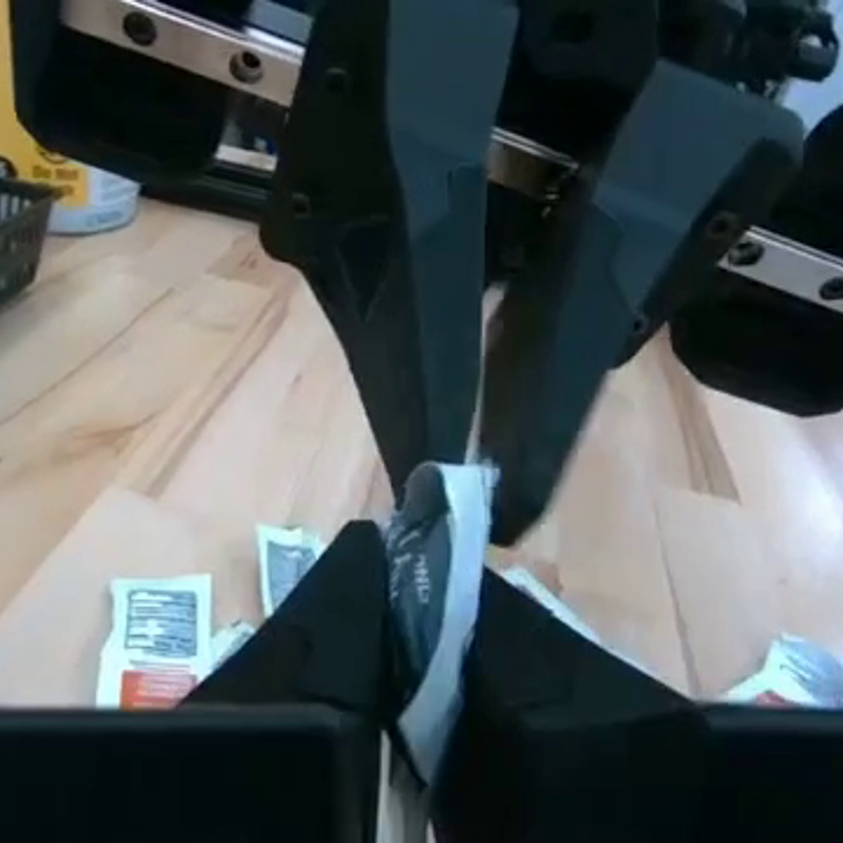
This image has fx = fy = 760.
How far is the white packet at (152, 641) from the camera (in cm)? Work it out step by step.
Physical size ≈ 3.1 cm
Endpoints: (106, 641), (209, 641)
Size in pixels = 209 − 106 = 103 px
Depth = focal length × physical size ÷ size in pixels = 760 × 3.1 ÷ 103 = 22.9 cm
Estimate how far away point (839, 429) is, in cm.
42.6
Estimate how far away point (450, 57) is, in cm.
10.8
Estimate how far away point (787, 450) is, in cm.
39.7
